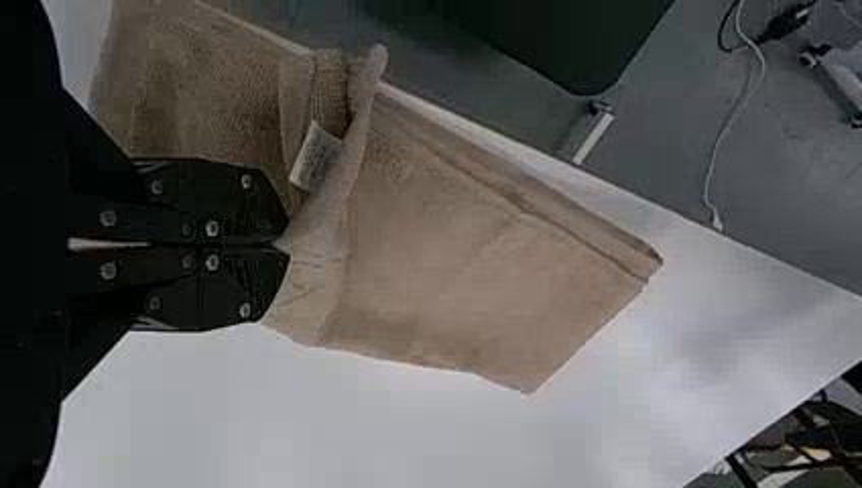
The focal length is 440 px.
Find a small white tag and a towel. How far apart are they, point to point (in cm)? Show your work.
Small white tag: pixel (322, 147), depth ≈ 22.1 cm
Towel: pixel (458, 273), depth ≈ 33.2 cm
Difference in the image plane ≈ 10.2 cm
Depth difference = 33.2 − 22.1 = 11.1 cm
Distance = √(difference in the image plane² + depth difference²) = √(10.2² + 11.1²) = 15.1 cm
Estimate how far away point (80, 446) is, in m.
0.371
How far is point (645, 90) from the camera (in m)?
1.234
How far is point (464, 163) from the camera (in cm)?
28.1
